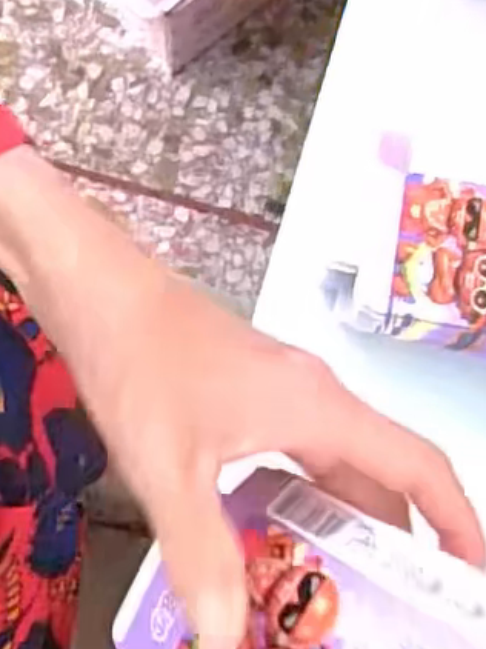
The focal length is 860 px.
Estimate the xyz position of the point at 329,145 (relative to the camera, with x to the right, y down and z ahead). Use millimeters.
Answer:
(50, -105, 510)

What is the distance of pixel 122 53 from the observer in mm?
1120

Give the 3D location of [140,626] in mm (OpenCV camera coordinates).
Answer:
(-35, 102, 291)

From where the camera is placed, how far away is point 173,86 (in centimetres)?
110.9

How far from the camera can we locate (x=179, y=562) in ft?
0.751

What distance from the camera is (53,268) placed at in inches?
10.11

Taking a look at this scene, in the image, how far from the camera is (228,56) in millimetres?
1134

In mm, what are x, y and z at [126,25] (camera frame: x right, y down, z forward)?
(-154, -394, 1123)

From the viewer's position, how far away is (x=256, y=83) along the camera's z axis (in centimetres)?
113.9

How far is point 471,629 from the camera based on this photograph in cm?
23.3

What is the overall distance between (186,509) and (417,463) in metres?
0.069

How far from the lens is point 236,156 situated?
43.59 inches

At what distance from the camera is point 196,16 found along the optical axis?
3.528 ft
